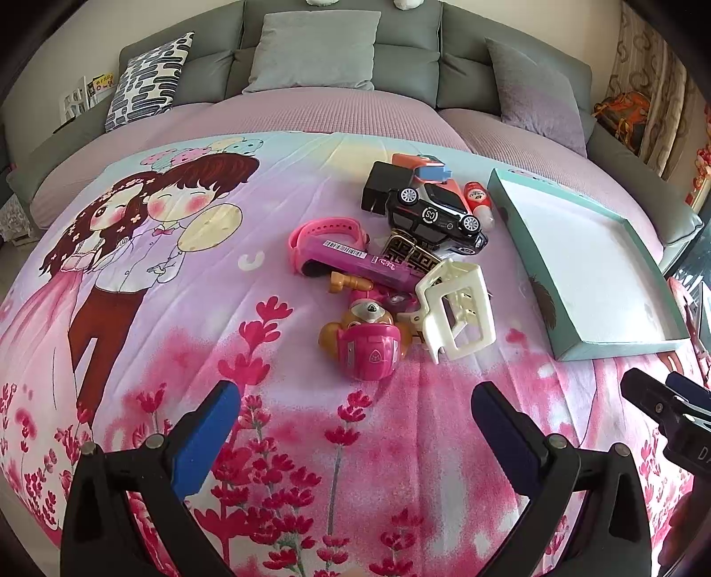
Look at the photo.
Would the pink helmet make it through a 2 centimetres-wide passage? no
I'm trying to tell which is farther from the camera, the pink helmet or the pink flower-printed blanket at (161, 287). the pink flower-printed blanket
